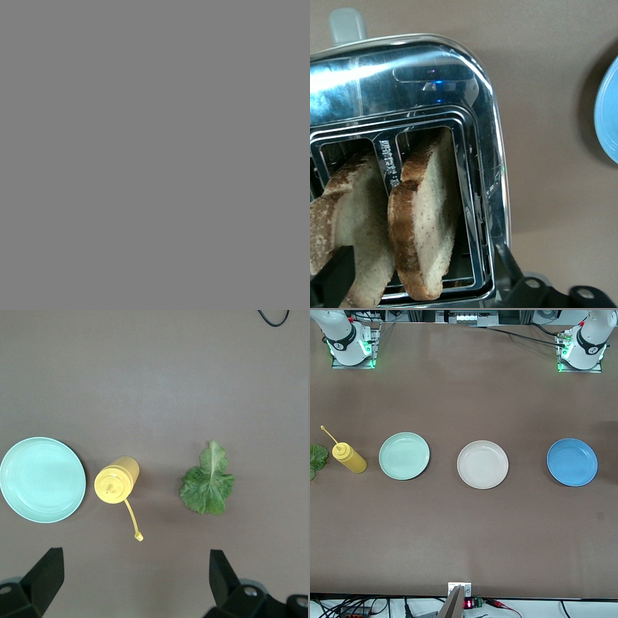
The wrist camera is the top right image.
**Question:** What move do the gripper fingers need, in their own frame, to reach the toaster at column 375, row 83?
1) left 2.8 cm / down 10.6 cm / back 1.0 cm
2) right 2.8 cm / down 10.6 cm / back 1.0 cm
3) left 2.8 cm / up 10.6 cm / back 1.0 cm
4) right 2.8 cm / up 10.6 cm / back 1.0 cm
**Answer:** 3

